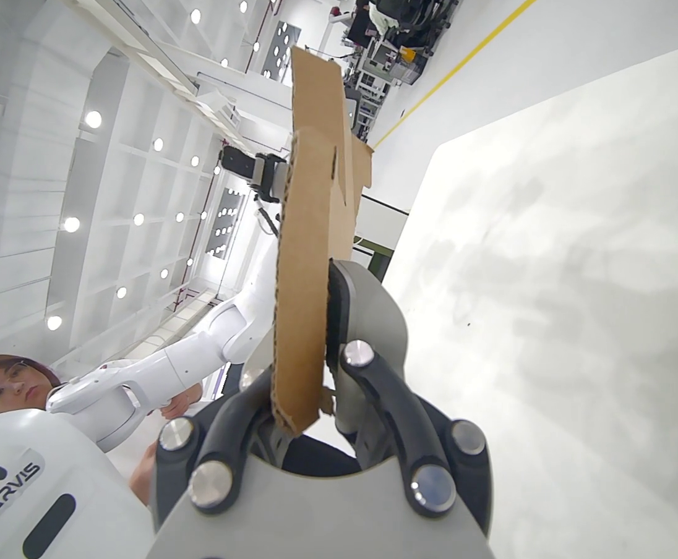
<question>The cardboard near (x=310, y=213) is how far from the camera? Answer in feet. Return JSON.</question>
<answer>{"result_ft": 0.3}</answer>
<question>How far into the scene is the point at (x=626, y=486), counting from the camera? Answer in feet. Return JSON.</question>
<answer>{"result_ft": 0.6}</answer>
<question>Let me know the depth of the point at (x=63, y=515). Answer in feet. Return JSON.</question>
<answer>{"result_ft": 0.9}</answer>
